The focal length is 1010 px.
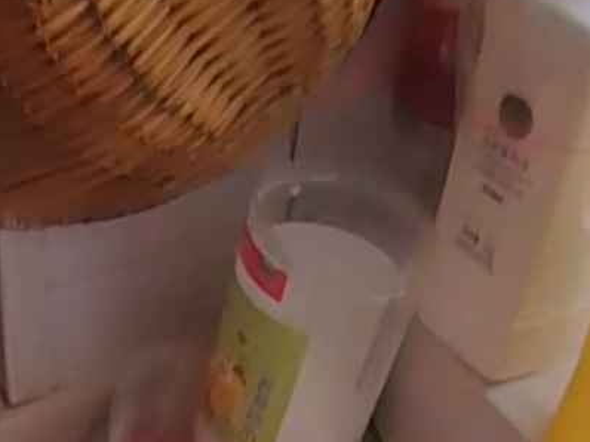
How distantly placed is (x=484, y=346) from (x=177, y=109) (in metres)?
0.20

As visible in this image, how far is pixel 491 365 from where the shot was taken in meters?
0.53

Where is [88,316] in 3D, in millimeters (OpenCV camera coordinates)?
(-124, 58, 617)

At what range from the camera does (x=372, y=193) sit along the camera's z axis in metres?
0.57

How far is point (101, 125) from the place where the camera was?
48.2 centimetres

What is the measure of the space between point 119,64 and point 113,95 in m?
0.02

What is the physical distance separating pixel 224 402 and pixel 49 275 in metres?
0.12

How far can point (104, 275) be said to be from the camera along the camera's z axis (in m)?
0.60

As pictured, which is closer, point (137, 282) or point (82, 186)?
point (82, 186)

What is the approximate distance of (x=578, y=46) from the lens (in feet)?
1.47

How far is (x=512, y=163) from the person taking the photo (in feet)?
1.63

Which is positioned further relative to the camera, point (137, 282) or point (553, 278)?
point (137, 282)

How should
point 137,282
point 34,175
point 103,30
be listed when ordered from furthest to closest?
point 137,282 > point 34,175 > point 103,30

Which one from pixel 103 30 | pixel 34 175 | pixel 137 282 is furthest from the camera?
pixel 137 282

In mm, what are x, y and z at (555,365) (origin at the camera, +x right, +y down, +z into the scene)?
(141, 78, 539)

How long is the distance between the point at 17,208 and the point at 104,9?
130mm

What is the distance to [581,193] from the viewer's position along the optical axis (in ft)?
1.60

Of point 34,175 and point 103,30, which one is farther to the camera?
point 34,175

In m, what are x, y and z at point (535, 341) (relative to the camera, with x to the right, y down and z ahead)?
(0.128, 0.065, 0.531)

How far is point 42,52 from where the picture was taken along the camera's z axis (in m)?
0.44

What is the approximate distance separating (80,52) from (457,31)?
207 mm

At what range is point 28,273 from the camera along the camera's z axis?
57.8 cm

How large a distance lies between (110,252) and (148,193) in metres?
0.06
